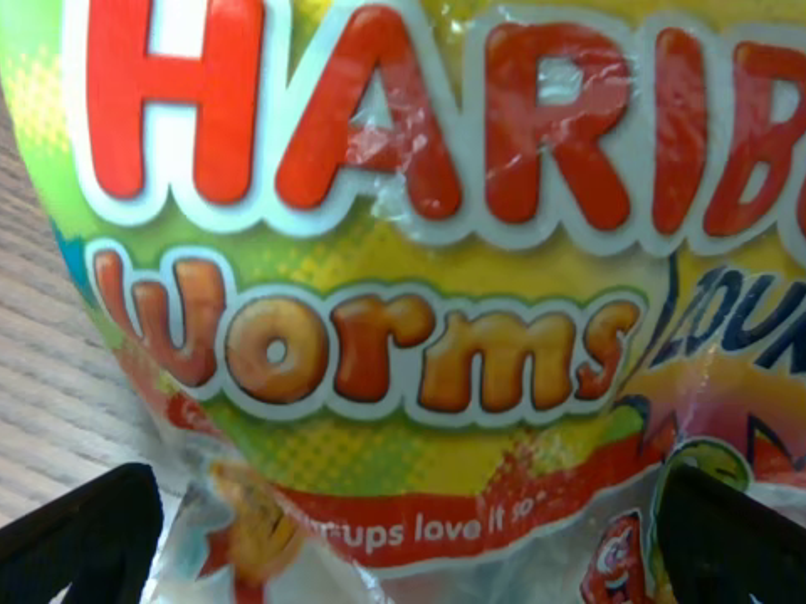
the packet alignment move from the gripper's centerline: Right by 1.1 cm / up by 5.2 cm
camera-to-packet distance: 5.6 cm
